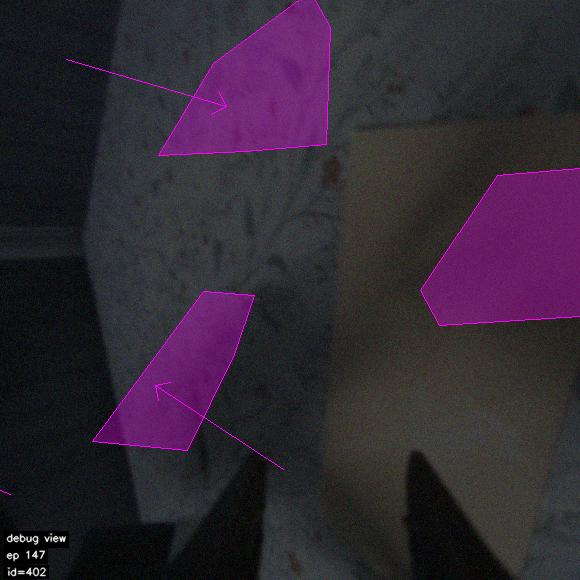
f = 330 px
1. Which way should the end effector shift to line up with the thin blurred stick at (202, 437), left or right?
left
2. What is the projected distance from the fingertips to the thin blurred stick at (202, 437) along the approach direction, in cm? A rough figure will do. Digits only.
18
